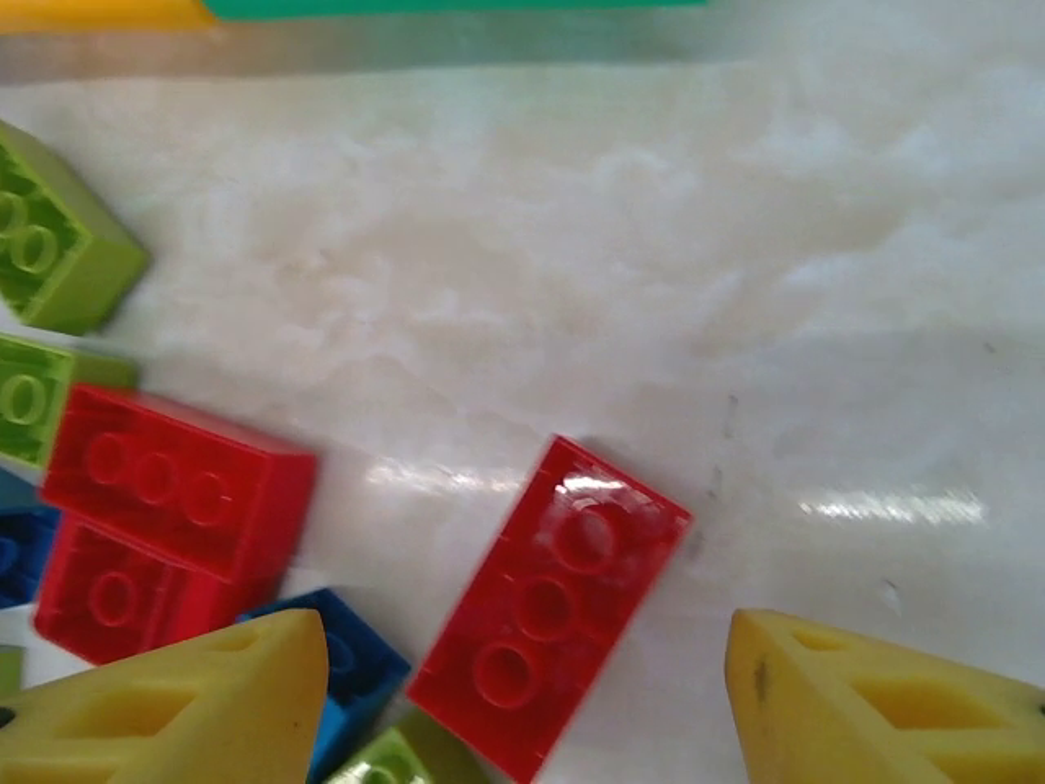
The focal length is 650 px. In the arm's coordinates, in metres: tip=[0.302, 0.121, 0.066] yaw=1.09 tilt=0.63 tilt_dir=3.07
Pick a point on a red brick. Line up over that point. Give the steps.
Red brick: pixel (547, 605)
Where the gripper would land: (578, 595)
Gap right in the image ≈ -0.007 m
Gap up in the image ≈ -0.002 m
Image right, in the arm's axes = (cos(yaw), sin(yaw)) = (cos(1.09), sin(1.09)) = (0.462, 0.887)
Image up, in the arm's axes = (-sin(yaw), cos(yaw)) = (-0.887, 0.462)
Move = gap right * image right + gap up * image up = -0.007 * (0.462, 0.887) + (-0.002) * (-0.887, 0.462) = (-0.001, -0.007) m
New position = tip + move = (0.302, 0.121) + (-0.001, -0.007) = (0.301, 0.114) m
Length of the move = sqrt((-0.001)^2 + (-0.007)^2) = 0.007 m
Lined up already (within 0.02 m)? 0.007 < 0.02, so yes
